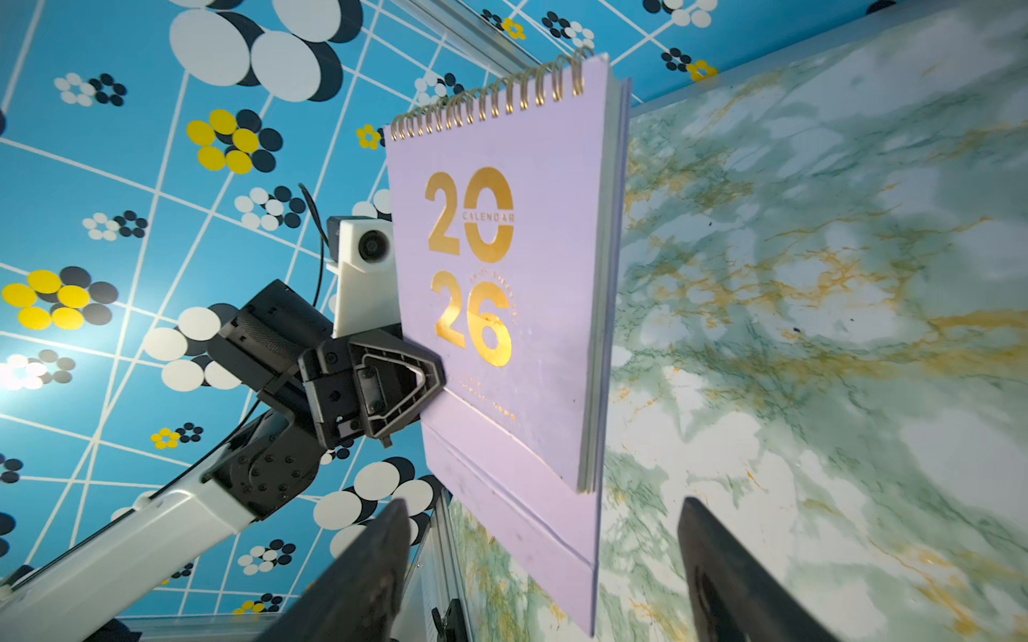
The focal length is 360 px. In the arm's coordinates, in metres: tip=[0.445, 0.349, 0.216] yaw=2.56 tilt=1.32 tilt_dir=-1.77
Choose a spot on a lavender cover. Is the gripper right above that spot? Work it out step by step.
Lavender cover: pixel (501, 424)
Spot straight below the gripper: (853, 566)
Gap right in the picture ≈ -0.057 m
Gap up in the picture ≈ 0.047 m
Picture right, in the arm's axes = (cos(yaw), sin(yaw)) = (cos(2.56), sin(2.56)) = (-0.836, 0.549)
Picture up, in the arm's axes = (-sin(yaw), cos(yaw)) = (-0.549, -0.836)
Move = gap right × picture right + gap up × picture up = -0.057 × (-0.836, 0.549) + 0.047 × (-0.549, -0.836) = (0.022, -0.071) m
Target = tip + move = (0.445, 0.349) + (0.022, -0.071) = (0.467, 0.278) m
Distance to move = √(0.022² + (-0.071)²) = 0.074 m
Lined up (within 0.02 m)? 0.074 ≥ 0.02, so no
